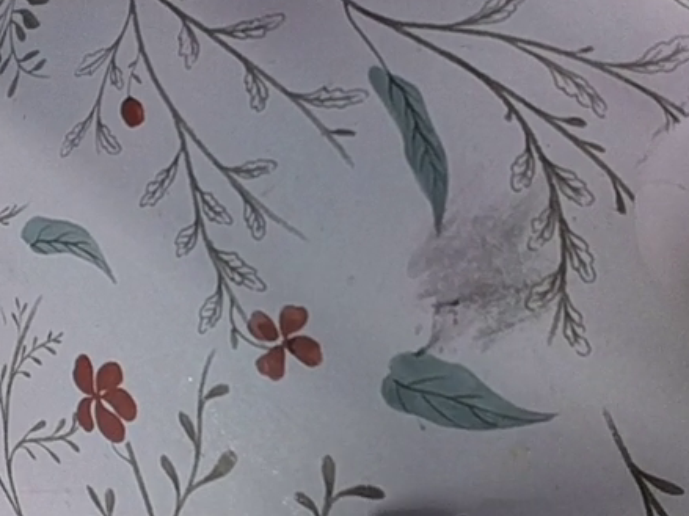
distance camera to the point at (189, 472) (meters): 0.10
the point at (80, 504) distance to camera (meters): 0.11
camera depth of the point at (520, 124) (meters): 0.10
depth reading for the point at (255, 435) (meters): 0.10
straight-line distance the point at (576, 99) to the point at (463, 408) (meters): 0.06
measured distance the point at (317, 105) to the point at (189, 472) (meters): 0.08
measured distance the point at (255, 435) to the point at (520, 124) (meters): 0.08
